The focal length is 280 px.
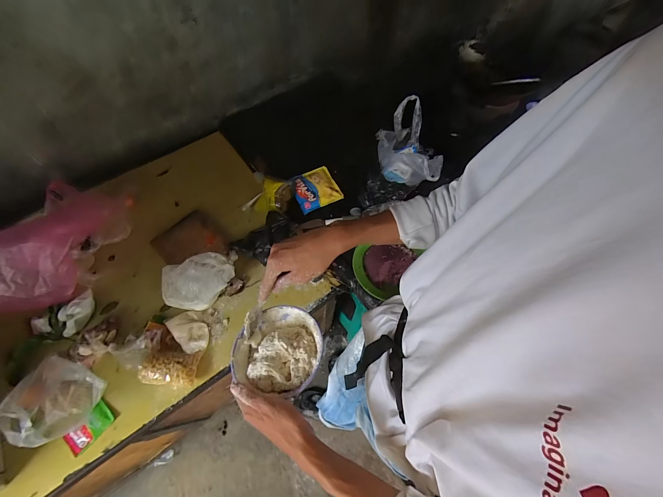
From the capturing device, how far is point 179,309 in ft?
2.48

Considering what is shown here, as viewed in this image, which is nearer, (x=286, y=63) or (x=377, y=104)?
(x=286, y=63)

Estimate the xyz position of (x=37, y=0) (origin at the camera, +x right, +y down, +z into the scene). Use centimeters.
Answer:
(-60.6, -51.1, 58.6)

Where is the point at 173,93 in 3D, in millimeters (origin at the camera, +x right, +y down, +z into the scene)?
(-499, -488, 897)

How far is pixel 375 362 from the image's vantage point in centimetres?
46.5

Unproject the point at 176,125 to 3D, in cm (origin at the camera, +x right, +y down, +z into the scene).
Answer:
(-53.6, -42.6, 98.5)

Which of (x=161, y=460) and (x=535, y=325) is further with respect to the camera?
(x=161, y=460)

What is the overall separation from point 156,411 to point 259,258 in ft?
1.38

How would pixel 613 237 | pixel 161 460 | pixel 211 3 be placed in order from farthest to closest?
pixel 161 460, pixel 211 3, pixel 613 237

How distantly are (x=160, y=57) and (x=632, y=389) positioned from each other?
1109 mm

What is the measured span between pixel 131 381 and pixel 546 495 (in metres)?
0.81

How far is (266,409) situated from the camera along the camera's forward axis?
38.4cm

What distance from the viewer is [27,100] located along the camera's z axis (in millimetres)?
705

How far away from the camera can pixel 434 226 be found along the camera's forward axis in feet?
1.38

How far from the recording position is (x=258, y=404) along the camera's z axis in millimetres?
390

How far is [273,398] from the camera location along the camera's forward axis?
39.7 centimetres

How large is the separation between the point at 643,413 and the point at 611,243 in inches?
3.67

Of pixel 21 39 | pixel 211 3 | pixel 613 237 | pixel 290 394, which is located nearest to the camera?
pixel 613 237

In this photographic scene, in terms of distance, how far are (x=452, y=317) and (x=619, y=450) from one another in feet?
0.57

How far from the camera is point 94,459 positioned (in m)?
0.60

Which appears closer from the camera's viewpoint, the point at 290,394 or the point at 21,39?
the point at 290,394

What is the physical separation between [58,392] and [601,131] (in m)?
0.96

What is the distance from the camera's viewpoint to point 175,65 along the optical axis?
2.800ft
